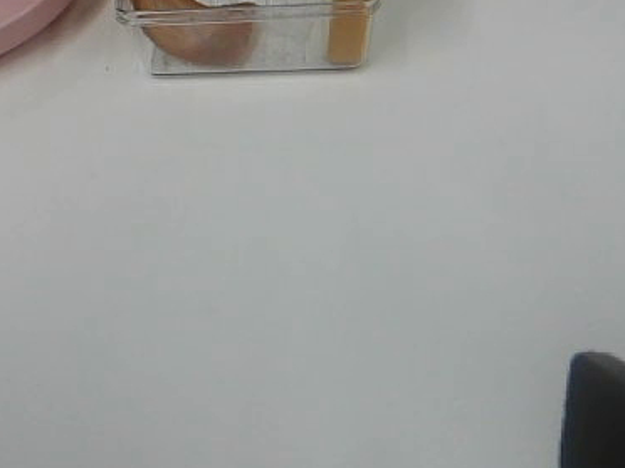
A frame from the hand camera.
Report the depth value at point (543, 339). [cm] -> 35.9 centimetres
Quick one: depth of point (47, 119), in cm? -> 43.6 centimetres
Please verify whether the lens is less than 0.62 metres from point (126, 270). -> yes
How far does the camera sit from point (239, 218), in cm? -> 39.7 centimetres
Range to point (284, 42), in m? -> 0.426 metres
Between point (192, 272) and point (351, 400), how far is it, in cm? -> 9.3 centimetres
